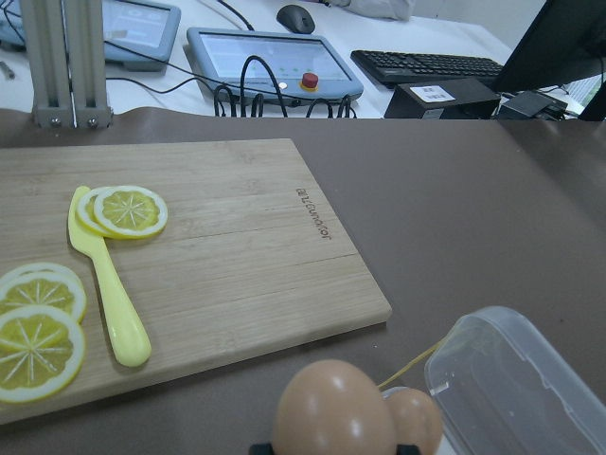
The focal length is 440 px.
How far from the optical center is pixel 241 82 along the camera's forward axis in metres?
0.62

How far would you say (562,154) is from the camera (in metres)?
0.69

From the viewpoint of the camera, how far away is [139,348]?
282 mm

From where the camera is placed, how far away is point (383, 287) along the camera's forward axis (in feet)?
1.33

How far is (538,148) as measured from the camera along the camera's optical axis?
686 millimetres

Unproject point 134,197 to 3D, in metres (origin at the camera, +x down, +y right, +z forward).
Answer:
(-0.027, -0.141, 0.368)

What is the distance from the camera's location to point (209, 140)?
0.48 m

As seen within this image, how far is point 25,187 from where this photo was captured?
0.36m

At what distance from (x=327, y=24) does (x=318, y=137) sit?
679 millimetres

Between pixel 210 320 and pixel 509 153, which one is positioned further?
pixel 509 153

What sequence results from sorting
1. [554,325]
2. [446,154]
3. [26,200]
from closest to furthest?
[26,200] → [554,325] → [446,154]

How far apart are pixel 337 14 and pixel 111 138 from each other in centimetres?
91.3

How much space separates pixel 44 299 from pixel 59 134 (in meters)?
0.21

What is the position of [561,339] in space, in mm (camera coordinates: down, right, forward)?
(103, 243, 414)

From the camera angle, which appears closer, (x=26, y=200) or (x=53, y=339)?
(x=53, y=339)

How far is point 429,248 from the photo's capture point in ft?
1.50

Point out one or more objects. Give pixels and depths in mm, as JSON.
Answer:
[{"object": "held egg", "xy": [334, 408], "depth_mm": 143}, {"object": "lid", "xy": [516, 389], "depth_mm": 235}]

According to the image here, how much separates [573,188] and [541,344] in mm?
499
